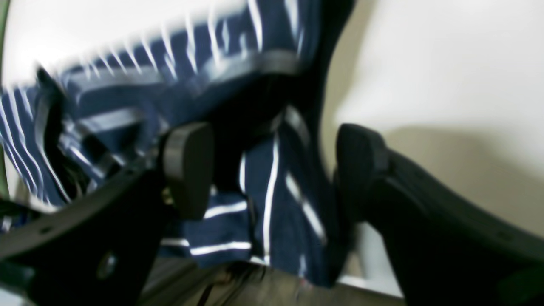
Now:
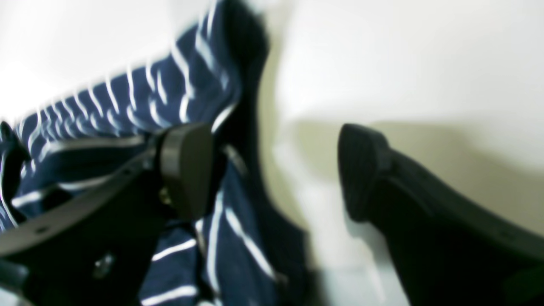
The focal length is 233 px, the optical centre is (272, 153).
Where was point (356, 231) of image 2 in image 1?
hidden
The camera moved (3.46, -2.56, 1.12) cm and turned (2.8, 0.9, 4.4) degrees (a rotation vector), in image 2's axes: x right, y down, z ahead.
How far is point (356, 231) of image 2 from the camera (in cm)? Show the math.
Same point in image 1: hidden, so can't triangulate
Depth ≈ 13.0 cm
